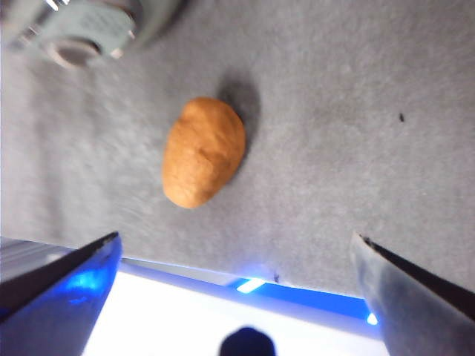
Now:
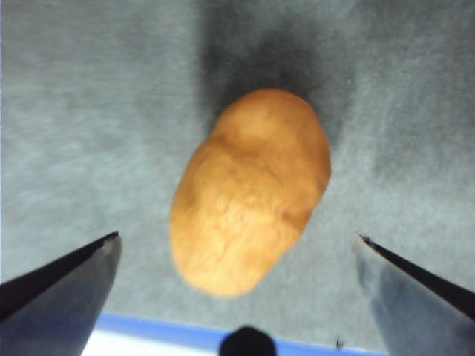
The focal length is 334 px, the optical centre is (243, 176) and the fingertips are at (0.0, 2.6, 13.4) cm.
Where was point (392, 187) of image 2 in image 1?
[286, 154]
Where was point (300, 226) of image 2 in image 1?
[211, 160]
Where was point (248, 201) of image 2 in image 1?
[183, 143]
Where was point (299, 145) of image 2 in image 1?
[206, 116]
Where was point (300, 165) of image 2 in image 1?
[207, 125]
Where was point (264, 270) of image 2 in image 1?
[198, 186]
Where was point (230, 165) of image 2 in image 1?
[178, 128]
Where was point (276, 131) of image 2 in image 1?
[197, 111]
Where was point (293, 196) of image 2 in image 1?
[203, 140]
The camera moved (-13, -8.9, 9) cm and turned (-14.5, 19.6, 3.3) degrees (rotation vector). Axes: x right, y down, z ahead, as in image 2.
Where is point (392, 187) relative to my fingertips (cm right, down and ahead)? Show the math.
In image 1: (286, 154)
Lens distortion: small
Without the rotation = (286, 154) rotated by (14.5, -19.6, -3.3) degrees = (165, 65)
Disparity in x = 165 − 392 = -227 px
Pixels from centre = 165 − 243 = -78 px
Depth = (focal length × move right − pixels from centre × move ahead) ÷ disparity = (334 × (-13) − (-78) × 9) ÷ (-227) = (-4342 − (-702)) ÷ (-227) = -3640 ÷ (-227) = 16.0 cm
Right of the camera = (x − centre x) × depth ÷ focal length = (392 − 243) × 16.0 ÷ 334 = 7.1 cm
Down from the camera = (y − centre y) × depth ÷ focal length = (187 − 176) × 16.0 ÷ 334 = 0.5 cm
From the fingertips = (right, down, depth) − fingertips = (7.1, 0.5, 16.0) − (0.0, 2.6, 13.4) = (7.1, -2.1, 2.6) cm
Between the fingers? no
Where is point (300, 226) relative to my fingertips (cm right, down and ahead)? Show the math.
In image 1: (211, 160)
Lens distortion: small
Without the rotation = (211, 160) rotated by (14.5, -19.6, -3.3) degrees = (78, 71)
Disparity in x = 78 − 300 = -222 px
Pixels from centre = 78 − 243 = -165 px
Depth = (focal length × move right − pixels from centre × move ahead) ÷ disparity = (334 × (-13) − (-165) × 9) ÷ (-222) = (-4342 − (-1485)) ÷ (-222) = -2857 ÷ (-222) = 12.9 cm
Right of the camera = (x − centre x) × depth ÷ focal length = (300 − 243) × 12.9 ÷ 334 = 2.2 cm
Down from the camera = (y − centre y) × depth ÷ focal length = (226 − 176) × 12.9 ÷ 334 = 1.9 cm
From the fingertips = (right, down, depth) − fingertips = (2.2, 1.9, 12.9) − (0.0, 2.6, 13.4) = (2.2, -0.7, -0.5) cm
Between the fingers? maybe
